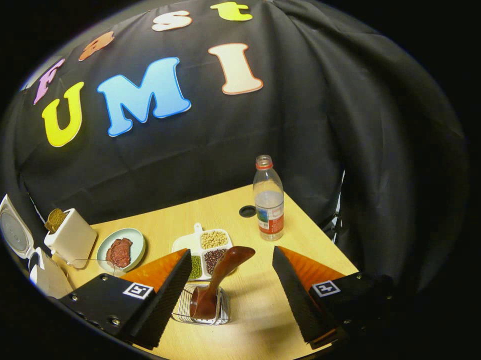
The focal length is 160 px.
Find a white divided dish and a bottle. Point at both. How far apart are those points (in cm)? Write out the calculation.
White divided dish: pixel (188, 241), depth ≈ 38.4 cm
Bottle: pixel (266, 184), depth ≈ 27.3 cm
Offset across the image ≈ 24.2 cm
Depth offset = 38.4 - 27.3 = 11.1 cm
Distance = √(offset across the image² + depth offset²) = √(24.2² + 11.1²) = 26.6 cm
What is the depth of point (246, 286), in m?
0.248
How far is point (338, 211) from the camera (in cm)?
67.8
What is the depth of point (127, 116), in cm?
48.2
